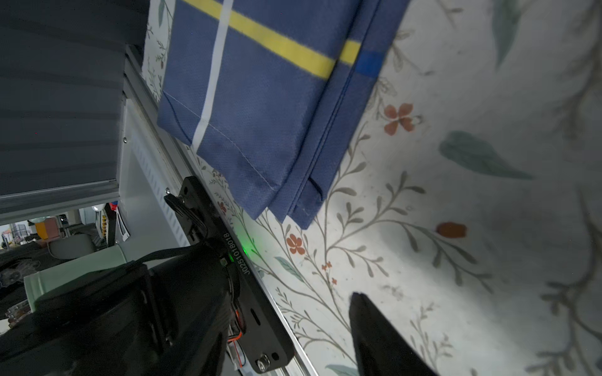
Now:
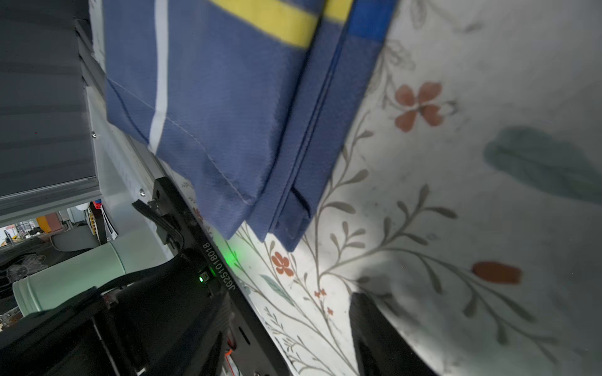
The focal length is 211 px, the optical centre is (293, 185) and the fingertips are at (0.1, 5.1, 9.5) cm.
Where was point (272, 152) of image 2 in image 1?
[297, 149]
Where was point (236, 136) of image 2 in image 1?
[268, 138]
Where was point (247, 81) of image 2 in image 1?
[283, 98]
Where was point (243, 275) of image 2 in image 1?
[258, 260]
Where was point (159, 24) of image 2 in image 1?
[215, 56]
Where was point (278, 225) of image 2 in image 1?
[296, 208]
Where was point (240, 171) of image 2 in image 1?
[268, 165]
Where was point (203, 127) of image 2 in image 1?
[239, 132]
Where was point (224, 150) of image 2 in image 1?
[256, 149]
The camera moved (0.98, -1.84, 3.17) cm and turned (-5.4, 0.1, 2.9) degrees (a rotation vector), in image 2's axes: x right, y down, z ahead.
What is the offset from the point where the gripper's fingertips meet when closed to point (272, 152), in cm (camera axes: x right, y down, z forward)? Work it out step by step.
Match in image 1: (297, 149)
Lens distortion: small
Without the rotation = (297, 149) rotated by (5.4, -0.1, -2.9) degrees = (294, 128)
Shift in y = 128 − 152 = -24 px
Pixels from centre = 128 − 185 = -57 px
Depth = (focal length × move down − pixels from centre × move ahead) ÷ shift = (211 × (-1.84) − (-57) × 3.17) ÷ (-24) = (-388.24 − (-180.69)) ÷ (-24) = -207.55 ÷ (-24) = 8.6 cm
Right of the camera = (x − centre x) × depth ÷ focal length = (272 − 293) × 8.6 ÷ 211 = -0.9 cm
Down from the camera = (y − centre y) × depth ÷ focal length = (152 − 185) × 8.6 ÷ 211 = -1.3 cm
Offset = (right, down, depth) − fingertips = (-0.9, -1.3, 8.6) − (0.1, 5.1, 9.5) = (-1.0, -6.4, -0.9) cm
Between the fingers? no
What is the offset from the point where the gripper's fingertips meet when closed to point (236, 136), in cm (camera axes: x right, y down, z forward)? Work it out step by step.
Match in image 1: (268, 138)
Lens distortion: small
Without the rotation = (268, 138) rotated by (5.4, -0.1, -2.9) degrees = (264, 118)
Shift in x = 264 − 236 = 28 px
Pixels from centre = 264 − 293 = -29 px
Depth = (focal length × move right − pixels from centre × move ahead) ÷ shift = (211 × 0.98 − (-29) × 3.17) ÷ 28 = (206.78 − (-91.93)) ÷ 28 = 298.71 ÷ 28 = 10.7 cm
Right of the camera ≈ -2.9 cm
Down from the camera ≈ -2.3 cm
Offset = (right, down, depth) − fingertips = (-2.9, -2.3, 10.7) − (0.1, 5.1, 9.5) = (-3.0, -7.4, 1.2) cm
Between the fingers? no
